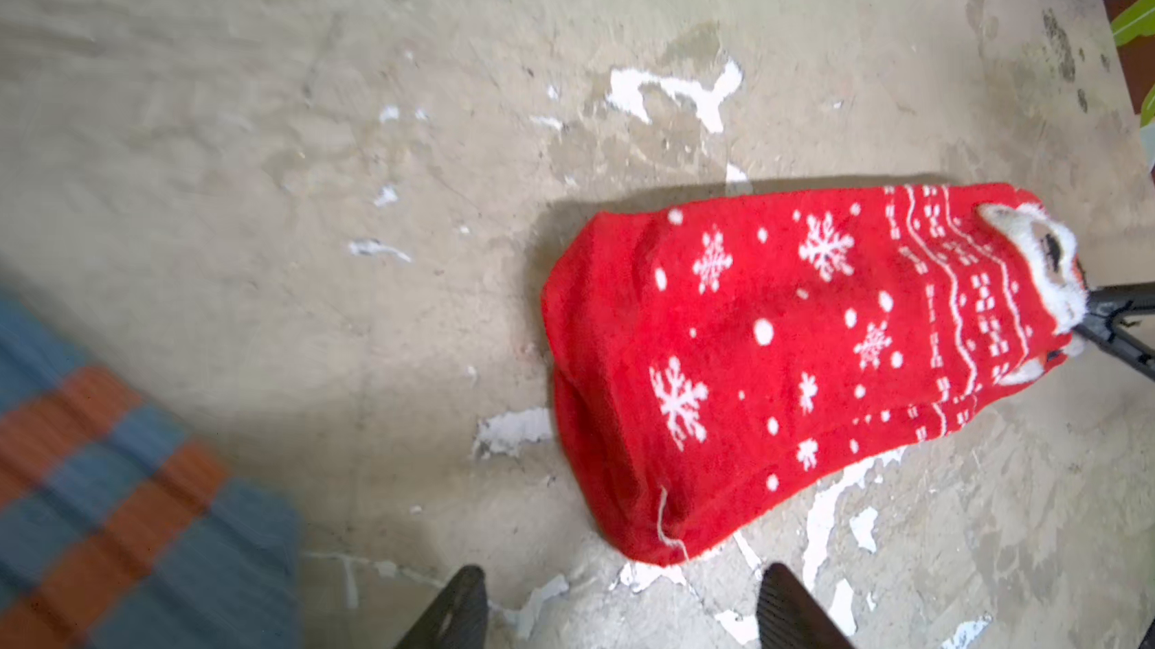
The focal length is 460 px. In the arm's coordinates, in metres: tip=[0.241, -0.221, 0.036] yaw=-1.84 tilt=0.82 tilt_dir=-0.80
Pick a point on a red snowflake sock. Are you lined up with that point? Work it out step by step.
Red snowflake sock: at (779, 334)
Going straight down, the gripper lands at: (579, 564)
Gap right in the picture ≈ 0.056 m
Gap up in the picture ≈ 0.058 m
Picture right, in the arm's axes = (cos(yaw), sin(yaw)) = (cos(-1.84), sin(-1.84)) = (-0.266, -0.964)
Picture up, in the arm's axes = (-sin(yaw), cos(yaw)) = (0.964, -0.266)
Move = gap right × picture right + gap up × picture up = 0.056 × (-0.266, -0.964) + 0.058 × (0.964, -0.266) = (0.041, -0.069) m
New position = tip + move = (0.241, -0.221) + (0.041, -0.069) = (0.282, -0.290) m
Length of the move = √(0.041² + (-0.069)²) = 0.080 m
Lined up (within 0.02 m)? 0.080 ≥ 0.02, so no
